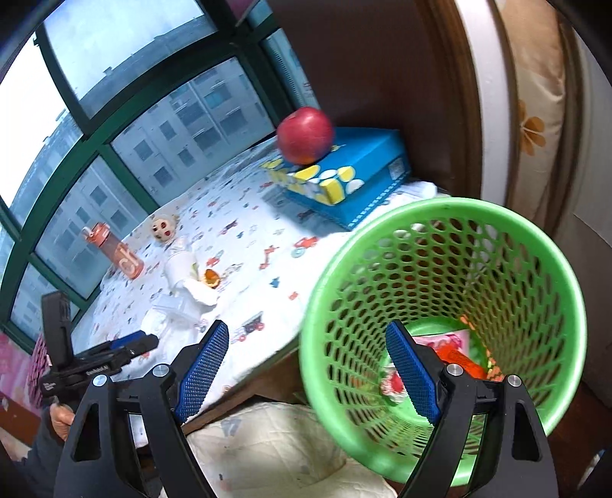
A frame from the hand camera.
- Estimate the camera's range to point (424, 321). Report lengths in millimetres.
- Roughly 369 mm.
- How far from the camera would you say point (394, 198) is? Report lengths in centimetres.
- It's about 33.1 cm away.
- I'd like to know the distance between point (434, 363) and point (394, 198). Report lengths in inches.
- 11.8 in
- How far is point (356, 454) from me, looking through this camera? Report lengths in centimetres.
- Around 11.6 cm.
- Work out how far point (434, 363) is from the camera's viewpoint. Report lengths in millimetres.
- Roughly 75 mm from the viewpoint.
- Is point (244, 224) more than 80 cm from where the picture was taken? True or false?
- False.
